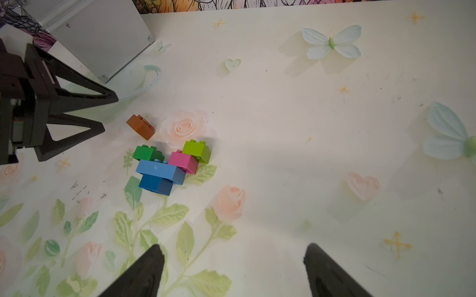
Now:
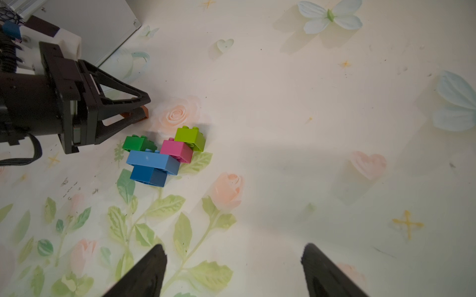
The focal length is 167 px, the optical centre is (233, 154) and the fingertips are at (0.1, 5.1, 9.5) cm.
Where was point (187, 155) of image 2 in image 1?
[193, 166]
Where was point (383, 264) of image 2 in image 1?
[374, 282]
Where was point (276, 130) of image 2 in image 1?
[277, 147]
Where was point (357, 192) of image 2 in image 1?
[351, 212]
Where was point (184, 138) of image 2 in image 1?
[192, 152]
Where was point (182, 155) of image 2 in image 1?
[188, 167]
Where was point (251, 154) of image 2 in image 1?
[253, 169]
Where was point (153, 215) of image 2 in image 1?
[157, 222]
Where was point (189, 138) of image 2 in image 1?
[196, 152]
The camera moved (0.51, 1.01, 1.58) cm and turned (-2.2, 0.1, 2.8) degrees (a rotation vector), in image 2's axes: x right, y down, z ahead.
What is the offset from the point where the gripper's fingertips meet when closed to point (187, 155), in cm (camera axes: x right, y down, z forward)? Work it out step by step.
Match in image 1: (193, 166)
Lens distortion: small
Without the rotation = (193, 166) rotated by (2.2, -0.1, -2.8) degrees = (193, 162)
Disparity in y = 162 - 155 = 7 px, too small to triangulate
Estimated depth ~ 24.0 cm
Right of the camera = (x - centre x) * depth / focal length = (187 - 233) * 24.0 / 167 = -6.6 cm
Down from the camera = (y - centre y) * depth / focal length = (155 - 154) * 24.0 / 167 = 0.1 cm
Offset = (right, down, depth) - fingertips = (-6.6, 0.1, 24.0) - (0.1, 5.1, 9.5) = (-6.7, -5.0, 14.5) cm
Is that point where the fingertips would close? no
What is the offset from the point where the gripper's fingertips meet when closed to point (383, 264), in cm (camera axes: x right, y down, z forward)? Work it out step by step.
Match in image 1: (374, 282)
Lens distortion: small
Without the rotation = (374, 282) rotated by (2.2, -0.1, -2.8) degrees = (375, 265)
Disparity in x = 375 - 383 = -8 px, too small to triangulate
Estimated depth ~ 17.1 cm
Right of the camera ~ 15.5 cm
Down from the camera ~ 10.6 cm
Offset = (right, down, depth) - fingertips = (15.5, 10.6, 17.1) - (0.1, 5.1, 9.5) = (15.4, 5.5, 7.6) cm
Is that point where the fingertips would close? no
